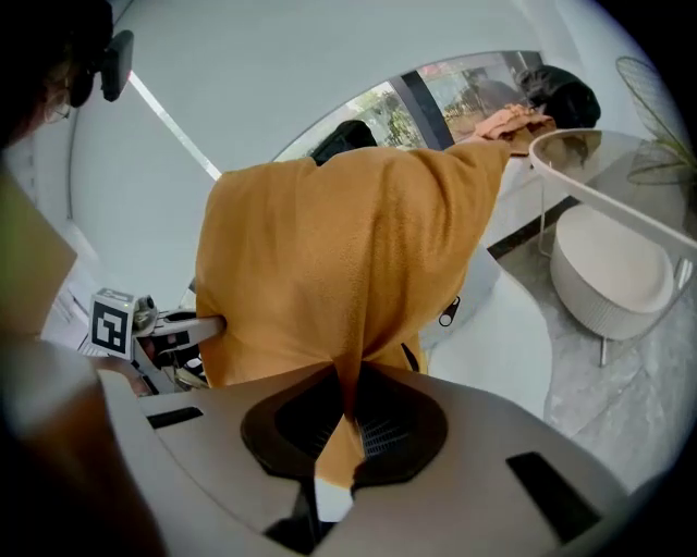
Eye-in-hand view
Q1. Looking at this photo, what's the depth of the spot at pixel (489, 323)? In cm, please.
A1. about 24.7 cm

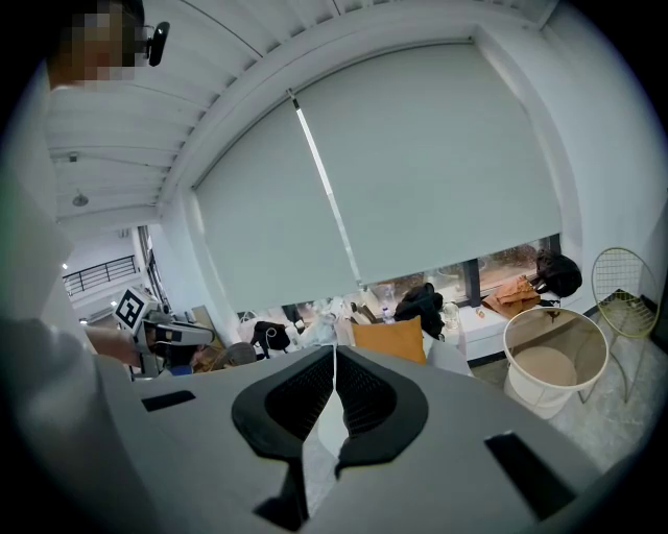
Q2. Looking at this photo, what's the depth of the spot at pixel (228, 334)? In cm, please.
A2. about 161.7 cm

